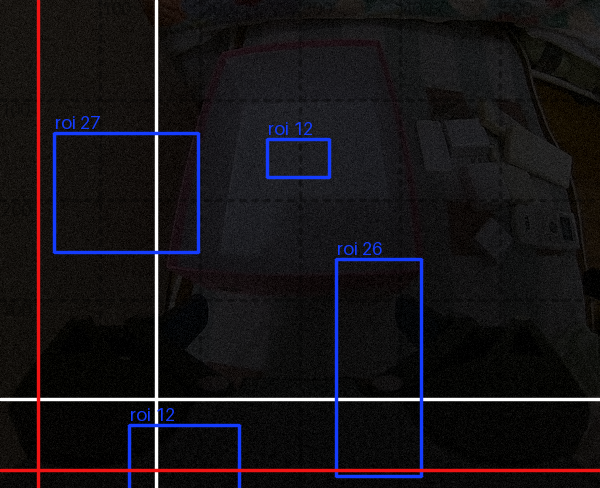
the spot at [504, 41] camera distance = 0.360 m.
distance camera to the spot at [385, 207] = 0.338 m.
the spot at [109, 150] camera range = 0.229 m.
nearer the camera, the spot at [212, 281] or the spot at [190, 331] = The spot at [190, 331].
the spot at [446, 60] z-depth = 0.390 m.
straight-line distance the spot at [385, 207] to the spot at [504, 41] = 0.440 m.
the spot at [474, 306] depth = 0.293 m.
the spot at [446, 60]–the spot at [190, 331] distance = 0.533 m.
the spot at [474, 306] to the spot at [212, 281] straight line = 0.284 m.
